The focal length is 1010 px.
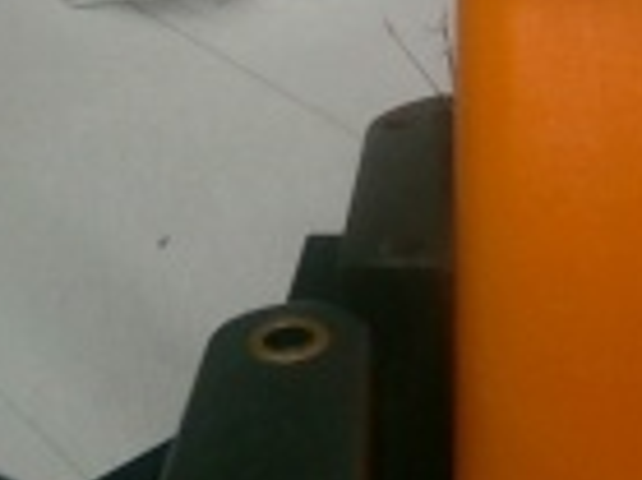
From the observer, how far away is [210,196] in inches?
9.22

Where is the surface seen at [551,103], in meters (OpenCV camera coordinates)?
(0.018, -0.011, 0.078)

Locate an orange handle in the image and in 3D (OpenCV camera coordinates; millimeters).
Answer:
[602,145], at (22, -7, 76)

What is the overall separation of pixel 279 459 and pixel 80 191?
7.45 inches

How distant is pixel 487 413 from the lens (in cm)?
7.4

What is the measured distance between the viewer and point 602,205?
7.5 cm

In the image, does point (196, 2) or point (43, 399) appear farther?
point (196, 2)

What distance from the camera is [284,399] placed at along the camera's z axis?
69 mm

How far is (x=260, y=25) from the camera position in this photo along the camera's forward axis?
263 mm

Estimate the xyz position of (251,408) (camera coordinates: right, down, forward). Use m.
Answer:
(-0.004, 0.011, 0.069)

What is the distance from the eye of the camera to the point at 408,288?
79 millimetres

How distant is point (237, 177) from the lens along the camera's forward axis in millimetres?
235

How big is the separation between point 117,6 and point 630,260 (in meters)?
0.231

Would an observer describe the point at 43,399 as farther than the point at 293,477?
Yes

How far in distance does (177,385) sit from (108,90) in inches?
3.50

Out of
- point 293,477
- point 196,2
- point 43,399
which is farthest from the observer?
point 196,2

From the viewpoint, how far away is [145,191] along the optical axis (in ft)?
0.785
